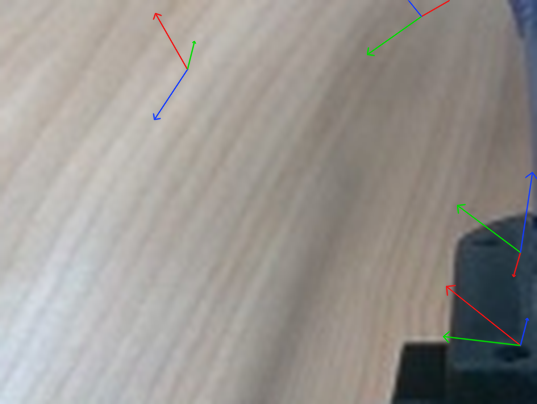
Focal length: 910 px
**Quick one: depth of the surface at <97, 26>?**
About 27.7cm.

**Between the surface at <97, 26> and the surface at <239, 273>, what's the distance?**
About 9.6cm, straight-line.

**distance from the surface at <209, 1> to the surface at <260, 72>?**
3.4cm

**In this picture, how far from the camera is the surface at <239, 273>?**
It's roughly 21.9cm from the lens.

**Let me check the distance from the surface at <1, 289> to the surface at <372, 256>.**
approx 8.2cm

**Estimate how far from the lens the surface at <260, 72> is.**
About 27.1cm.

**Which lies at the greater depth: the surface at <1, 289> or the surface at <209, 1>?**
Farther: the surface at <209, 1>

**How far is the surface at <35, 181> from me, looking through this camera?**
It's 23.4cm away.

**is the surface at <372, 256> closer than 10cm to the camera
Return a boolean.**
false

